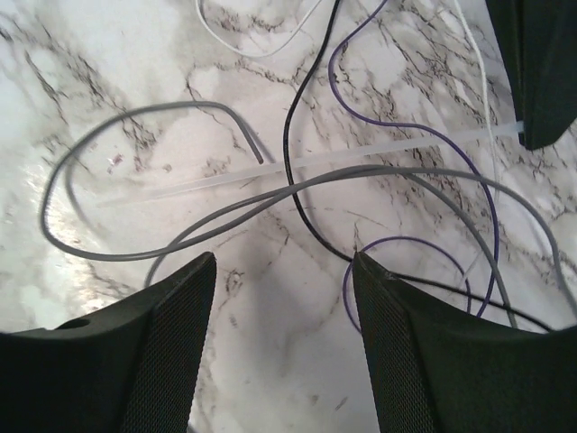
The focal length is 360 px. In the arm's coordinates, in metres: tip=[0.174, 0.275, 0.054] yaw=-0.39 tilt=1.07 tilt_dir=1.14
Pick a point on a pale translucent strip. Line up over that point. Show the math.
Pale translucent strip: pixel (141, 198)
Where the gripper would land: (273, 266)
Error right in the image ≈ -0.071 m
Error up in the image ≈ 0.036 m
Image right, in the arm's axes = (cos(yaw), sin(yaw)) = (cos(-0.39), sin(-0.39)) = (0.925, -0.380)
Image up, in the arm's axes = (-sin(yaw), cos(yaw)) = (0.380, 0.925)
Move = error right * image right + error up * image up = -0.071 * (0.925, -0.380) + 0.036 * (0.380, 0.925) = (-0.052, 0.060) m
Goal = tip + move = (0.174, 0.275) + (-0.052, 0.060) = (0.122, 0.335) m
Length of the move = sqrt((-0.052)^2 + 0.060^2) = 0.079 m
Lined up already (within 0.02 m)? 0.079 >= 0.02, so no
